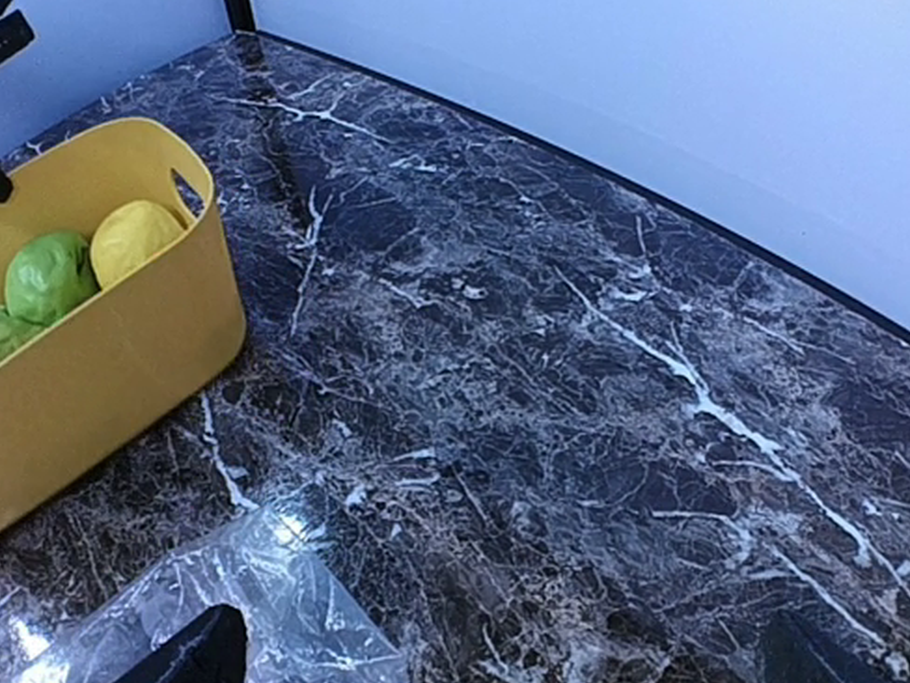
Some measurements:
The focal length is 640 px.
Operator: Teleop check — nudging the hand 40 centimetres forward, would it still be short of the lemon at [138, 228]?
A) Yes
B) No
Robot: B
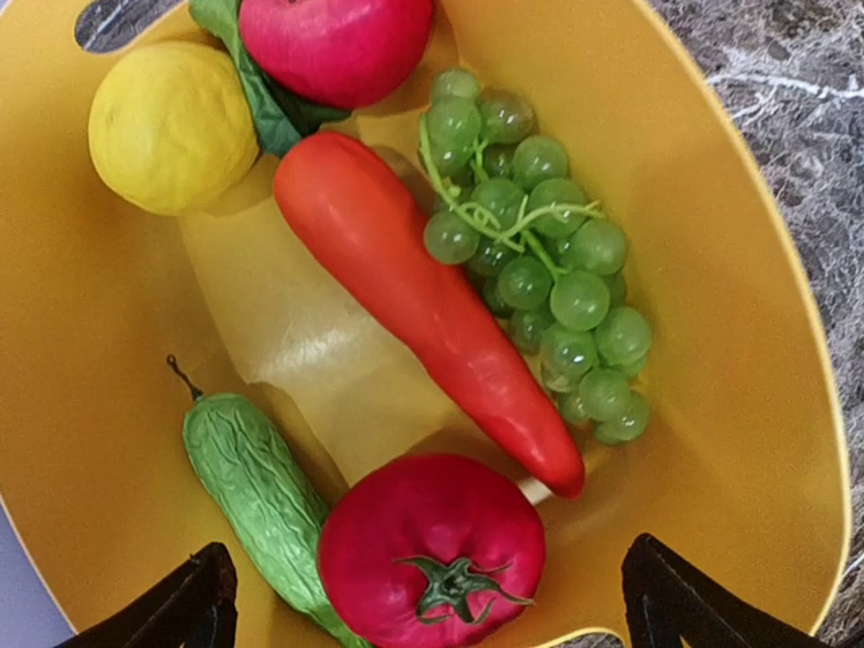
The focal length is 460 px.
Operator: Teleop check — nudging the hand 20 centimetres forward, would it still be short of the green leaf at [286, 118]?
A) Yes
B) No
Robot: B
